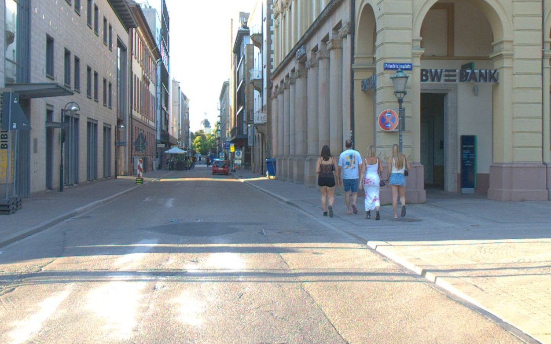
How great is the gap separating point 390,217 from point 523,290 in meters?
9.27

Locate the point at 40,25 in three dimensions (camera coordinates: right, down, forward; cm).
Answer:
(-881, -523, 2609)

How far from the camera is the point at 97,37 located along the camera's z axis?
132ft

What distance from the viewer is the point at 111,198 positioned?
26.9 metres

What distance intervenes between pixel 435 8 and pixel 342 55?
4.65 m

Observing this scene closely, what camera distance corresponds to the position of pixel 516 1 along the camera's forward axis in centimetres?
2140

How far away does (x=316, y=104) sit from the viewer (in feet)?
113

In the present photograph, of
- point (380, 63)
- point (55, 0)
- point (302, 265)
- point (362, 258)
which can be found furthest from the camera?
point (55, 0)

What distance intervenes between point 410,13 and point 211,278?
14488mm

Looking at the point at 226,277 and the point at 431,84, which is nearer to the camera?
the point at 226,277

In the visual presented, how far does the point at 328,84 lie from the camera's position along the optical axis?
31578 mm

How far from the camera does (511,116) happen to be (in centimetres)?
2152

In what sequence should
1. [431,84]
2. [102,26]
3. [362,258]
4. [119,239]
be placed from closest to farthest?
[362,258], [119,239], [431,84], [102,26]

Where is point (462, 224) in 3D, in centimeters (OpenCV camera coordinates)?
(395, 105, 1537)

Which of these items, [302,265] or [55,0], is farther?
[55,0]

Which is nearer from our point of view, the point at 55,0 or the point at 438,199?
the point at 438,199

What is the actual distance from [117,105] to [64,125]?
23.0m

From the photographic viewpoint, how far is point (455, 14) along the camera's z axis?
83.6ft

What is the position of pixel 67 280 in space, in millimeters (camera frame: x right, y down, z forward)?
(-2442, 1214, 8248)

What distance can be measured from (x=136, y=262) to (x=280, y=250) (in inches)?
96.4

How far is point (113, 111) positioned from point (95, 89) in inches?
270

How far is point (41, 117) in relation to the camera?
1028 inches

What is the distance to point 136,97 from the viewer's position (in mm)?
63237
